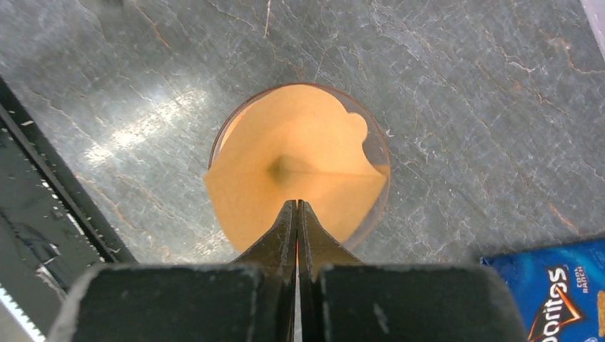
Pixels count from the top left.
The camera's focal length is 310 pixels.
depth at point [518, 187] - 18 inches.
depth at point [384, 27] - 16 inches.
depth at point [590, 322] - 17 inches.
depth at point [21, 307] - 15 inches.
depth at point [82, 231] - 15 inches.
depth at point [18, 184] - 14 inches.
